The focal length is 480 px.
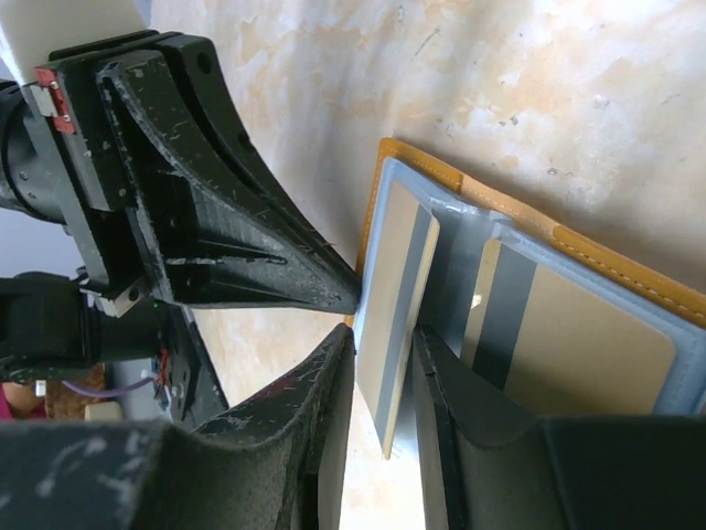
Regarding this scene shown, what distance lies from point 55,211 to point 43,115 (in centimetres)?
5.6

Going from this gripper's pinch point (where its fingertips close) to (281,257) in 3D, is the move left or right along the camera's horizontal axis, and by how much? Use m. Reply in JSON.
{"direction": "left", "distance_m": 0.039}

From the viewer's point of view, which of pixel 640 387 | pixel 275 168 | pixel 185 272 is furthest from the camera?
pixel 275 168

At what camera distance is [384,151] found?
190 mm

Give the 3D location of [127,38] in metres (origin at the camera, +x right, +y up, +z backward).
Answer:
(-0.081, 0.082, -0.180)

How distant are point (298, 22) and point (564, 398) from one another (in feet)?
0.786

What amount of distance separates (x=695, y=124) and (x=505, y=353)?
0.231 feet

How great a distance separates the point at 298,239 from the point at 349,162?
5.1 cm

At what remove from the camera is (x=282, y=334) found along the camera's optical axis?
11.35 inches

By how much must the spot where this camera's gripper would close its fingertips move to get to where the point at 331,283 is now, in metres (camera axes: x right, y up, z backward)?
(-0.018, 0.014, -0.048)

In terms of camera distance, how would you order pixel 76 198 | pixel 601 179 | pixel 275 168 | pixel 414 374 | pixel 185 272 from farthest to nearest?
pixel 275 168, pixel 185 272, pixel 76 198, pixel 414 374, pixel 601 179

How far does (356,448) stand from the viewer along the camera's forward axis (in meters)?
0.224

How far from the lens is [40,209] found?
0.209 m

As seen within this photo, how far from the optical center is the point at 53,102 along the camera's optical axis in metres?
0.157

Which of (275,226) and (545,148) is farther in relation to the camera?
(275,226)

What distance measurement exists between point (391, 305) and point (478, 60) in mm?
87

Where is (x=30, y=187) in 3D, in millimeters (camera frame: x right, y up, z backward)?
(-127, 31, -199)

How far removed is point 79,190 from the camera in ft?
0.591

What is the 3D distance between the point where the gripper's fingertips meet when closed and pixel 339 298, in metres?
0.054

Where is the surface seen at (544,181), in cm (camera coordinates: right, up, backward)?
(5.6, 2.4, -13.5)

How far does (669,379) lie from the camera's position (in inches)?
3.49

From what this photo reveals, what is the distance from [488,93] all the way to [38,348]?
408mm

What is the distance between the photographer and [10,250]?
2.300 feet

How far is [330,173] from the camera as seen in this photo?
0.237 meters

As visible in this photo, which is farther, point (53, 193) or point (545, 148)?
point (53, 193)

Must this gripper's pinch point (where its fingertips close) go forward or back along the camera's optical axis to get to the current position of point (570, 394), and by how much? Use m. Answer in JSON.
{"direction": "back", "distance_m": 0.042}

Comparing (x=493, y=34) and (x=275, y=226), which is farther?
(x=275, y=226)
